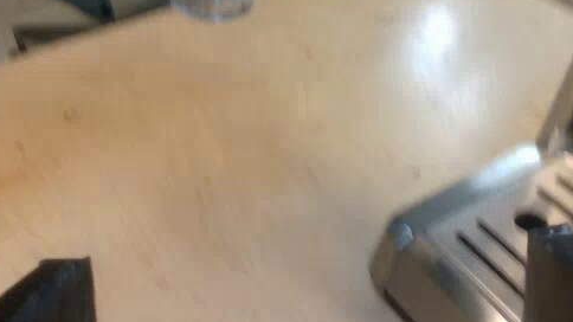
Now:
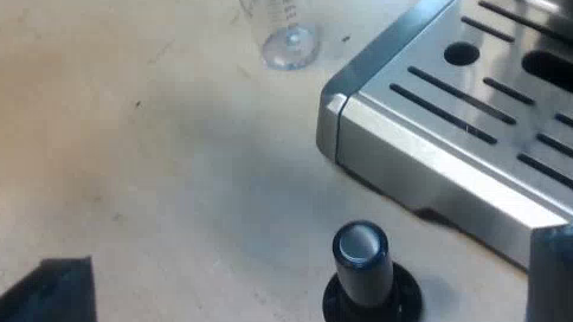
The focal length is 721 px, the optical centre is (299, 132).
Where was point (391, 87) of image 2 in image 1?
[457, 233]
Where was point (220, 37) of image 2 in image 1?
[299, 139]
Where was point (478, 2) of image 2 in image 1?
[557, 177]
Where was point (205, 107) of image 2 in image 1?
[270, 200]
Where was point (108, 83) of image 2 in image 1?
[186, 153]
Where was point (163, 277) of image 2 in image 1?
out of view
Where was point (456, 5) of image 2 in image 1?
[532, 173]
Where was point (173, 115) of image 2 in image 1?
[239, 199]
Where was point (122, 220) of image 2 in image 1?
[168, 287]
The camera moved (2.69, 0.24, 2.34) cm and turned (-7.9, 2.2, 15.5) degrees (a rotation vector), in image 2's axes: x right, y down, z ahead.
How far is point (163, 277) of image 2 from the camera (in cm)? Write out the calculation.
In image 1: out of view, so can't triangulate
Estimated depth ≈ 40.2 cm
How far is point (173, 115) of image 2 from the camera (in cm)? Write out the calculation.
In image 1: (239, 199)
Lens distortion: small
Without the rotation = (239, 199) rotated by (7.9, -2.2, -15.5) degrees = (218, 118)
Disparity in x = 218 - 173 = 45 px
Pixels from centre = 218 - 299 = -81 px
Depth = (focal length × move right - pixels from centre × move ahead) / disparity = (721 × 2.69 - (-81) × 2.34) / 45 = (1939.49 - (-189.54)) / 45 = 2129.03 / 45 = 47.3 cm
